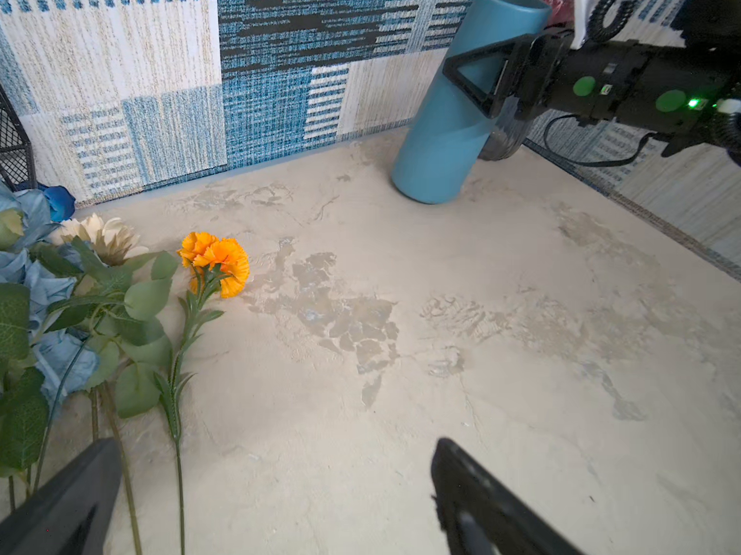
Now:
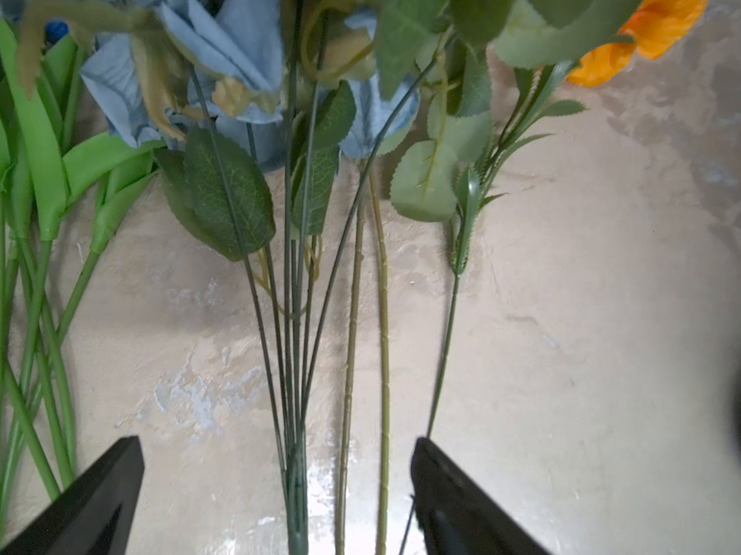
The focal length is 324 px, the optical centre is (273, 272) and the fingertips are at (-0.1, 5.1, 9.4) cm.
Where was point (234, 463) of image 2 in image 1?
out of view
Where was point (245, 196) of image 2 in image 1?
out of view
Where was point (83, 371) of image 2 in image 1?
out of view
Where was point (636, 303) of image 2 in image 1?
[297, 405]
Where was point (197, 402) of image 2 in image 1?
out of view
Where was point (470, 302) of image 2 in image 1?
[195, 454]
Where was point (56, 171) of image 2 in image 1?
out of view
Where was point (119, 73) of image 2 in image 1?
out of view
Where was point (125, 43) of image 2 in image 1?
out of view
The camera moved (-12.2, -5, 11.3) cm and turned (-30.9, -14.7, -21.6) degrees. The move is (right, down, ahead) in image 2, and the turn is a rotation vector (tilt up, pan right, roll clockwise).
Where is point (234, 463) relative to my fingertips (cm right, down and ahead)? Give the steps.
Match in image 1: out of view, so can't triangulate
Depth ≈ 17.9 cm
Right of the camera ≈ -2.1 cm
Down from the camera ≈ 9.9 cm
From the fingertips = (right, down, depth) − fingertips = (-2.1, 9.9, 17.9) − (-0.1, 5.1, 9.4) = (-2.0, 4.8, 8.5) cm
If I closed now, would that point be between the fingertips? no
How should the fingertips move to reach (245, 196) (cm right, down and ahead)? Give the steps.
Match in image 1: out of view, so can't triangulate
Depth ≈ 12.9 cm
Right of the camera ≈ -1.1 cm
Down from the camera ≈ -2.8 cm
From the fingertips = (right, down, depth) − fingertips = (-1.1, -2.8, 12.9) − (-0.1, 5.1, 9.4) = (-1.0, -7.9, 3.5) cm
If I closed now, would that point be between the fingertips? no
